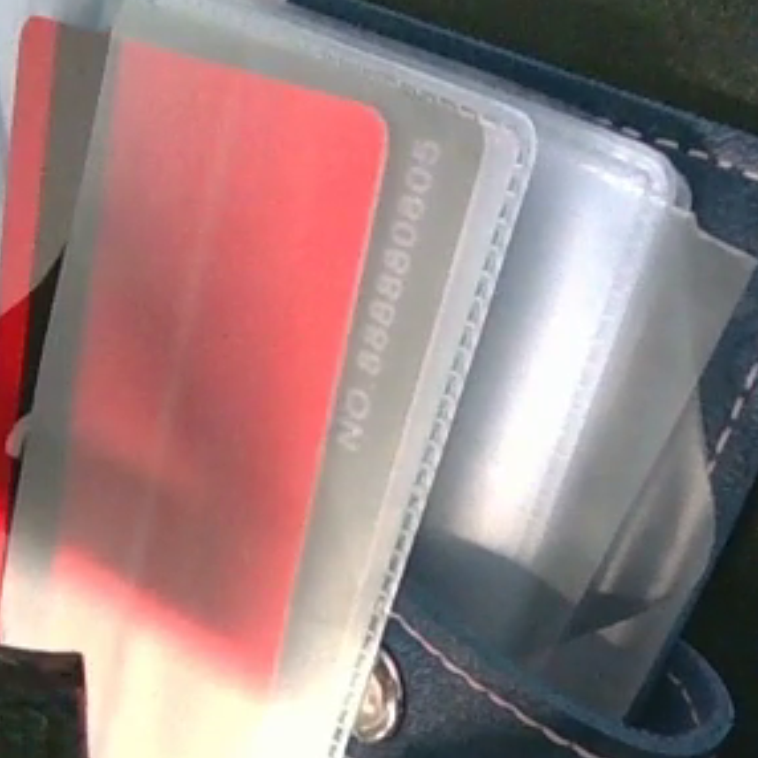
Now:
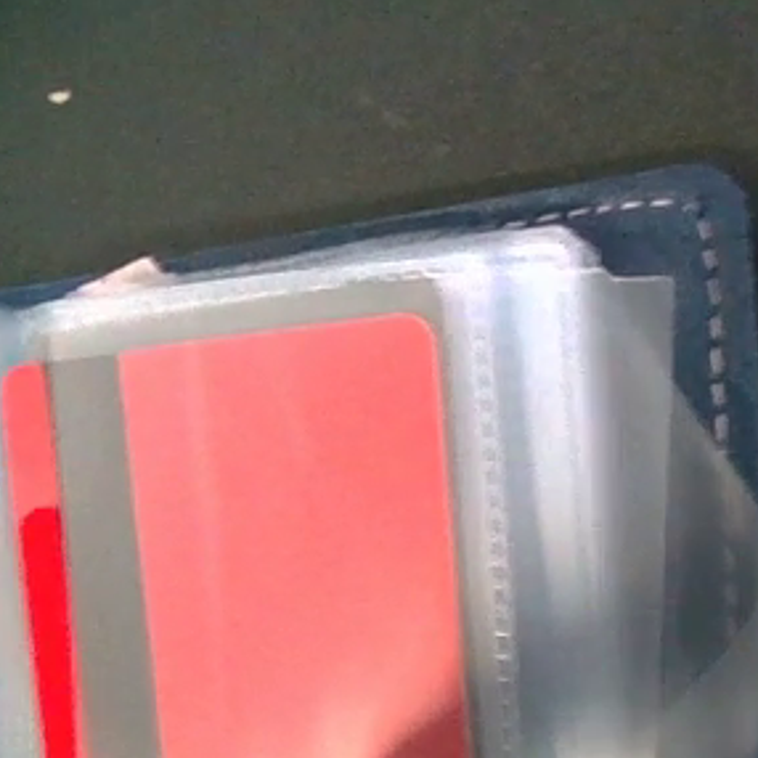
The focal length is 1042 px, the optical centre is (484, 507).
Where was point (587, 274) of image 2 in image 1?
moved
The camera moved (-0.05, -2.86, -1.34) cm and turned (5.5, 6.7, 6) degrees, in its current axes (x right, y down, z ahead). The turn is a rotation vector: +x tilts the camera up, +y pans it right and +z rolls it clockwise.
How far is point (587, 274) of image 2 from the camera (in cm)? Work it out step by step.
Match in image 1: it moved, so can't triangulate
Estimated depth ≈ 8.4 cm
